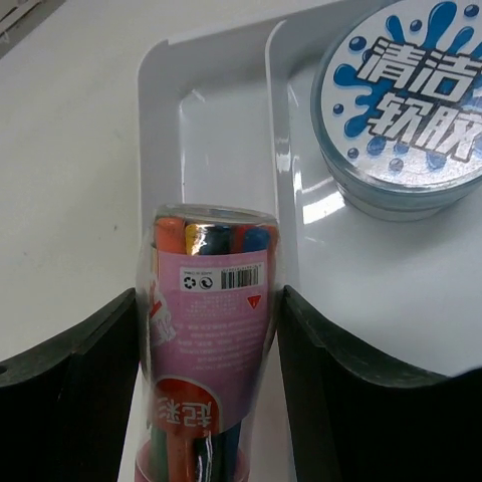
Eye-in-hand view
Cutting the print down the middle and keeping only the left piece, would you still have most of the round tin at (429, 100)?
no

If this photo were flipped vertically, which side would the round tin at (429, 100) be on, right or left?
right

